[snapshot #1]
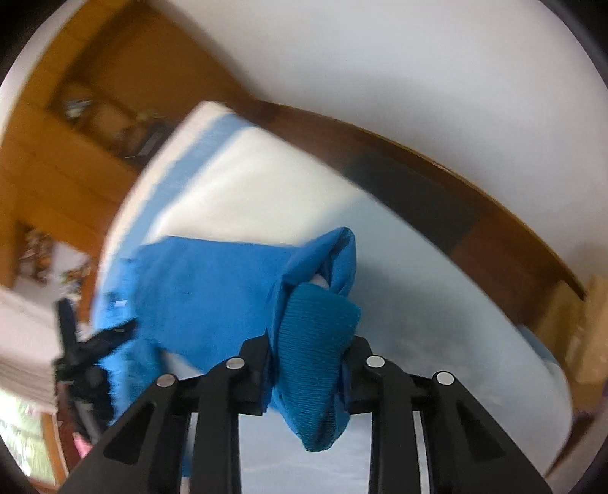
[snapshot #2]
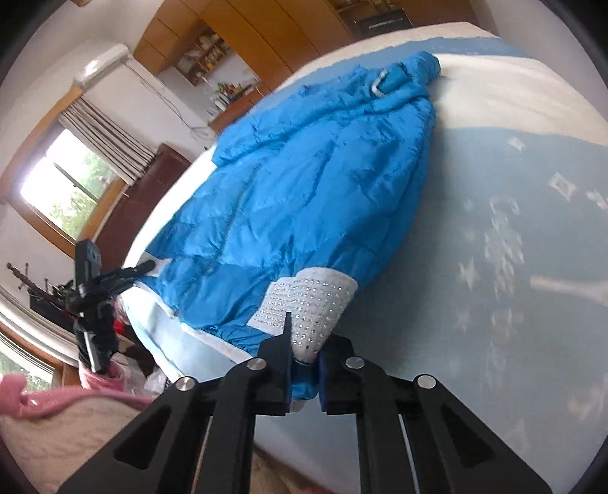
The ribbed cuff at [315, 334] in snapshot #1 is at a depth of 9 centimetres.
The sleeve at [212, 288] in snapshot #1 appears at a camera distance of 22 centimetres.
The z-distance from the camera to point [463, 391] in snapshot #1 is 5 centimetres.
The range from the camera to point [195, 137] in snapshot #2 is 260 centimetres.
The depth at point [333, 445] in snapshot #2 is 10 centimetres.
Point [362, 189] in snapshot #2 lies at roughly 14 centimetres from the camera.
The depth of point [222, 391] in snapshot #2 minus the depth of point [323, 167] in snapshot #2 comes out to -13 centimetres.
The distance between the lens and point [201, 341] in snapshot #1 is 20 centimetres.
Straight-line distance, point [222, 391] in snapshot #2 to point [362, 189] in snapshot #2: 13 centimetres.
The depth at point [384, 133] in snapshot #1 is 86 centimetres.
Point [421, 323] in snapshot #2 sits 12 centimetres from the camera.
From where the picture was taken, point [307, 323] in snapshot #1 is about 10 centimetres away.
